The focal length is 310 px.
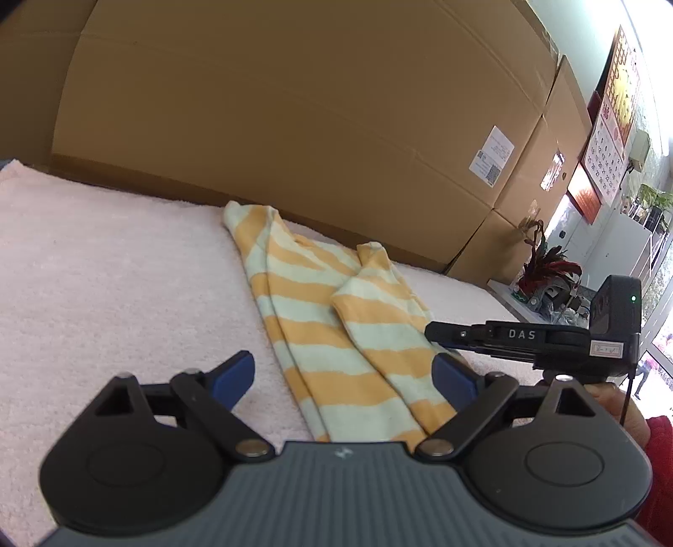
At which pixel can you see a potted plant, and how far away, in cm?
(543, 269), 61.8 cm

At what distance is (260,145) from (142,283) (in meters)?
0.21

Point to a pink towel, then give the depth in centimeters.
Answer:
[105, 261], 17.8 centimeters

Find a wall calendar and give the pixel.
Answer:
(610, 139)

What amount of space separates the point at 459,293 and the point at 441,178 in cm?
18.5

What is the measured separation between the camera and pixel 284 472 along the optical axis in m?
0.05

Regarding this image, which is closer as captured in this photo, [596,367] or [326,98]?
[596,367]

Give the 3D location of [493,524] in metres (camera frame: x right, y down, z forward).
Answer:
(0.025, 0.042, 0.037)

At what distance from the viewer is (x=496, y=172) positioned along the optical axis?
1.582ft

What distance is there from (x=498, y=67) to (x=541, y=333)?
1.348ft

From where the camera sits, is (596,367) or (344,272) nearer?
(596,367)

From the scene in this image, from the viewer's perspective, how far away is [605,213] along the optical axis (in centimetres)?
88.1

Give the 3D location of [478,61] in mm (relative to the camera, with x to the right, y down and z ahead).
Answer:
(193, -317, 344)

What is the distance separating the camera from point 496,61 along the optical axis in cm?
35.2

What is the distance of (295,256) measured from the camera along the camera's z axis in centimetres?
29.9

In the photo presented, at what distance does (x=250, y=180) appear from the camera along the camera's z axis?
0.35m

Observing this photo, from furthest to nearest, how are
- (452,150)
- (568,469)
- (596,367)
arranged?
(452,150) → (596,367) → (568,469)

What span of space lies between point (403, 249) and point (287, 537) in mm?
495

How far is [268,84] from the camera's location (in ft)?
0.92

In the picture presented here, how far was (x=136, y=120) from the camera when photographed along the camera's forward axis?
239mm
